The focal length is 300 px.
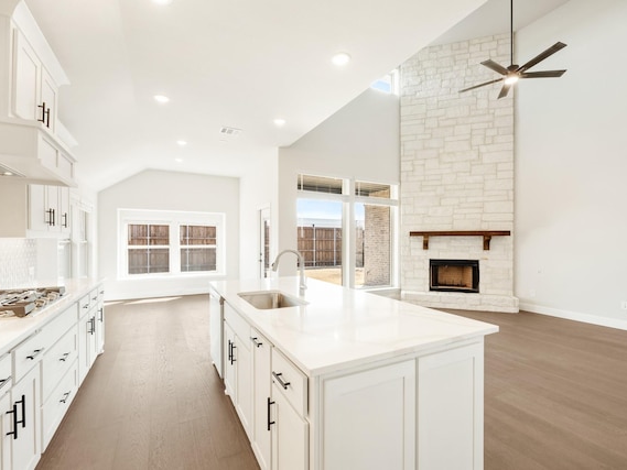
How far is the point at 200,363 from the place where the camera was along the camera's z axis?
3.18 m

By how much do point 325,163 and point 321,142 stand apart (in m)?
0.38

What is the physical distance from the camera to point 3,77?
155 centimetres

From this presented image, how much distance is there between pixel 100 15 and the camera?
1.95 m

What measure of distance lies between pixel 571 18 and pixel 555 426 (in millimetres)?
5997

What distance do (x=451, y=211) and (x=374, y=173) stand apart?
1.65m

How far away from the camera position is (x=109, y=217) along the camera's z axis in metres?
6.01

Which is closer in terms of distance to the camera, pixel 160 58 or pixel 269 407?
pixel 269 407

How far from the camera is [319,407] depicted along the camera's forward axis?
3.61ft

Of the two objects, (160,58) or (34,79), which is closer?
(34,79)

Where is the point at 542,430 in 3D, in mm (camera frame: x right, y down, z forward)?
(1548, 1327, 2073)

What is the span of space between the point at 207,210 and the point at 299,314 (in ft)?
18.7

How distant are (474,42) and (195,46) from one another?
18.7ft

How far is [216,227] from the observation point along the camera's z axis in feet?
23.5

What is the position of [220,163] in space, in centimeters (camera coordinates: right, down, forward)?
(-182, -140, 587)

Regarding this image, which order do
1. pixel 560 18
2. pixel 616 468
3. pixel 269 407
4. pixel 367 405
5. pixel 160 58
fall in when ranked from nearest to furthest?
1. pixel 367 405
2. pixel 269 407
3. pixel 616 468
4. pixel 160 58
5. pixel 560 18

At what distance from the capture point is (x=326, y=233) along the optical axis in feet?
18.8

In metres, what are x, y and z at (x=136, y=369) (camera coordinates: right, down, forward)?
(-1.80, 1.36, 3.03)

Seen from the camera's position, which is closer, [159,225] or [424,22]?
[424,22]

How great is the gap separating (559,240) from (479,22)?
3.97 metres

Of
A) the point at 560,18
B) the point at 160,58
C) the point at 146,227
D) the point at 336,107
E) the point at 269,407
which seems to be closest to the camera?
the point at 269,407

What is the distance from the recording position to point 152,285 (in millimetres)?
6399

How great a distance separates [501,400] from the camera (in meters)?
2.47
